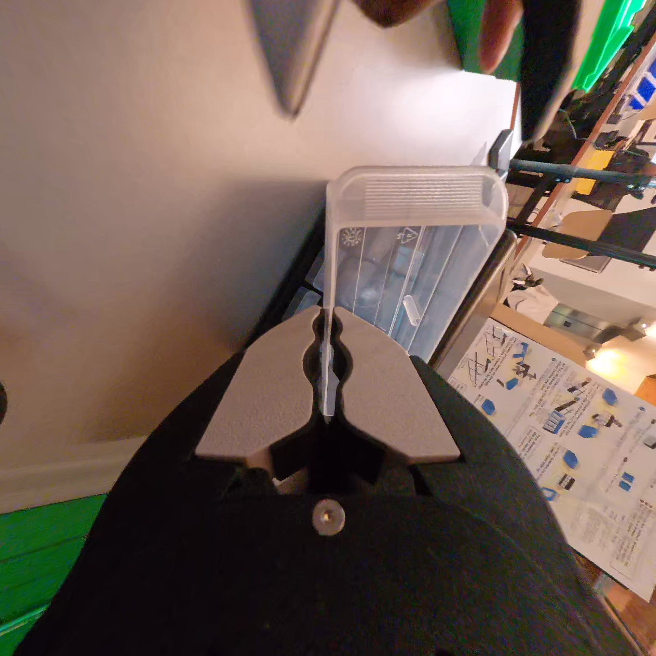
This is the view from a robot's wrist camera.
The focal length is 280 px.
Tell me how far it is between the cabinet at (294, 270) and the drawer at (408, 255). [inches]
It's about 9.5 inches.
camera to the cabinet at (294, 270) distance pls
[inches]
It's roughly 14.3 inches from the lens.
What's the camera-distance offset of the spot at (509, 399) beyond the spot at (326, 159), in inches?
Around 8.2 inches deeper.
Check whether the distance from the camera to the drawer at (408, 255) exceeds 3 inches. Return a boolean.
True
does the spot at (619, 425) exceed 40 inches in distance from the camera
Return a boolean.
False
